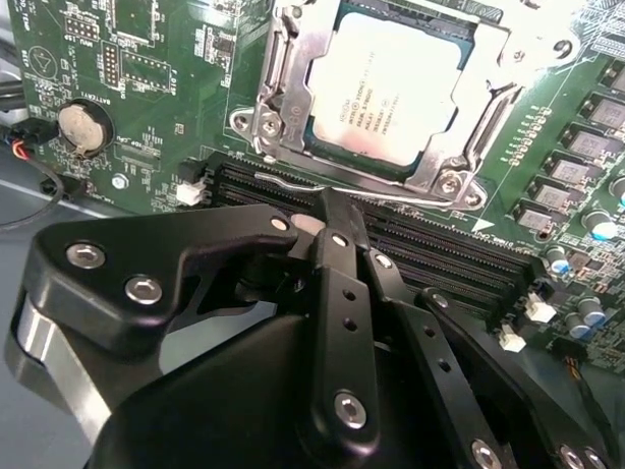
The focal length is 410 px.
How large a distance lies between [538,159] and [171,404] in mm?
142

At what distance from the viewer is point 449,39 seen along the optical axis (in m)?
0.12

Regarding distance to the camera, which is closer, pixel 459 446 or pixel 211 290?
pixel 459 446

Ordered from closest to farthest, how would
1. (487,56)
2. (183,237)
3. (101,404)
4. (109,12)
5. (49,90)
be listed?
(101,404), (183,237), (487,56), (109,12), (49,90)

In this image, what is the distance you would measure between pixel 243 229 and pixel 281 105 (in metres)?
0.06

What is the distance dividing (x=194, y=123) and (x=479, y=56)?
0.353 feet

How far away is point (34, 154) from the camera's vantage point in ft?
0.62

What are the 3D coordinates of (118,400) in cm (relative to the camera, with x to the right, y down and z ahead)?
(-3.1, 2.6, 6.3)

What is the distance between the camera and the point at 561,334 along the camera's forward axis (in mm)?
188

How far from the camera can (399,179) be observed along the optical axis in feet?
0.51

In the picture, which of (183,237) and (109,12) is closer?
(183,237)

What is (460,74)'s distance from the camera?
0.13 m

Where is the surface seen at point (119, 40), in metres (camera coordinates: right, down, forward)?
(-0.073, -0.073, 0.150)

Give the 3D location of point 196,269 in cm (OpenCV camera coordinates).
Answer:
(-2.6, 0.8, 9.2)

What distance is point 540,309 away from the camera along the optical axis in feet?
0.52

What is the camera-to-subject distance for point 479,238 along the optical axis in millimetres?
167

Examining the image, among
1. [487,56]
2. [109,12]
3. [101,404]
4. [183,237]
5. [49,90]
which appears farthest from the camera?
[49,90]

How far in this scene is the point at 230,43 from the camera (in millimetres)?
143

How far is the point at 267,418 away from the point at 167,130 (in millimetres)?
137

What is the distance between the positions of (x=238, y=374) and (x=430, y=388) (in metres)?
0.04

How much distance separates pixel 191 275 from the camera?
0.09 m

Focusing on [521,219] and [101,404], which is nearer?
[101,404]

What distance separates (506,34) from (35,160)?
0.18 m
